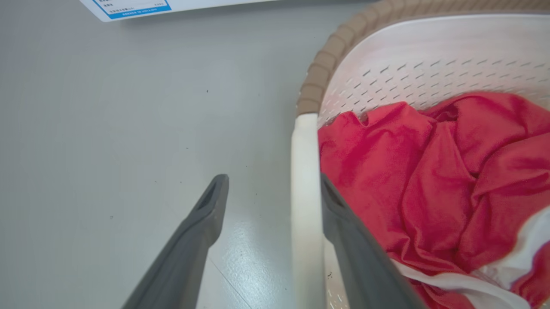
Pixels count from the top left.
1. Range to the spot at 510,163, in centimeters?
14.9
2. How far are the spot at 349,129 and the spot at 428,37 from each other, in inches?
3.2
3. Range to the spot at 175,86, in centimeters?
25.8
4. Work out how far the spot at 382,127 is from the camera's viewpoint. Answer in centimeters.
18.6
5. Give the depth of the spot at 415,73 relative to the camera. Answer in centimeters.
15.3
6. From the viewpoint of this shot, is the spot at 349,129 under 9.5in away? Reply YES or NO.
YES.
